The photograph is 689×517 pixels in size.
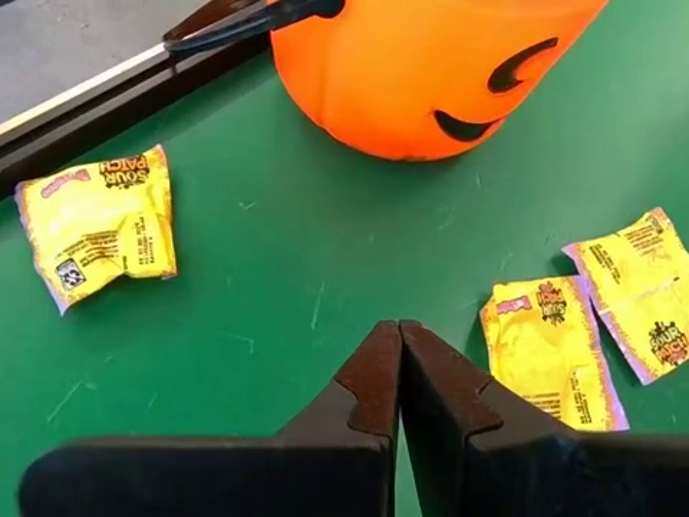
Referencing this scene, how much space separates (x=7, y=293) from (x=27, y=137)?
0.082 metres

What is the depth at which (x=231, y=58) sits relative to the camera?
289mm

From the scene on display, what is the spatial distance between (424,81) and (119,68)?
18.8 centimetres

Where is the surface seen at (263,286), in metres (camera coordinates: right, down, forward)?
(-0.041, 0.014, 0.238)

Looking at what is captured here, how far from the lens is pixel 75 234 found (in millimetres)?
216

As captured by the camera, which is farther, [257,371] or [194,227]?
[194,227]

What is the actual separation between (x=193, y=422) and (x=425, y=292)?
13.0 centimetres

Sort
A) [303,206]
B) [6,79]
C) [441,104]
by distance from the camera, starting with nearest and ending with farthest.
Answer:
[441,104]
[303,206]
[6,79]

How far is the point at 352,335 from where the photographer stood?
23.4cm

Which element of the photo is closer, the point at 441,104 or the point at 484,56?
the point at 484,56

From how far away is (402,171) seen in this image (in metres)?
0.278

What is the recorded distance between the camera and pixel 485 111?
217 mm

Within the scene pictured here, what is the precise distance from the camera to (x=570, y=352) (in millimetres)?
237

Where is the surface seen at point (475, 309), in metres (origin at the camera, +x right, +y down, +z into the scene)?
(0.071, 0.027, 0.248)

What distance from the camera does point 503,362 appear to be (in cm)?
22.8

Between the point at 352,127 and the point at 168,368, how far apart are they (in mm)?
145

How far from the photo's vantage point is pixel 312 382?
0.222 meters

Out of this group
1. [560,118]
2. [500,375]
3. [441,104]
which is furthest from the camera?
[560,118]

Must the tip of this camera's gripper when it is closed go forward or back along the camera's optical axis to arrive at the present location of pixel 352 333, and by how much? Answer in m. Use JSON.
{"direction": "forward", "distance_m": 0.125}

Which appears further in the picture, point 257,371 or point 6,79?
point 6,79

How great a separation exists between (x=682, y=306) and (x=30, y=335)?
33.6 centimetres

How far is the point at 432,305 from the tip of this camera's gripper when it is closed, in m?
0.141

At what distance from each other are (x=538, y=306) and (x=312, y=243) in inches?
4.89

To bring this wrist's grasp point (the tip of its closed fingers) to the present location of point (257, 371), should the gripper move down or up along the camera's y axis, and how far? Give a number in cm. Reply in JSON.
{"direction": "down", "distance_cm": 3.3}

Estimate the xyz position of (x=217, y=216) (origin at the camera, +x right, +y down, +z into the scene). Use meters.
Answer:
(-0.068, -0.023, 0.251)

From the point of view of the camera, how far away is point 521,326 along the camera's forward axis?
0.766 ft

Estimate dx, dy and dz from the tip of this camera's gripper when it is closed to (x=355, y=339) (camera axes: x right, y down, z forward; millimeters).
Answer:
(-8, 21, 124)
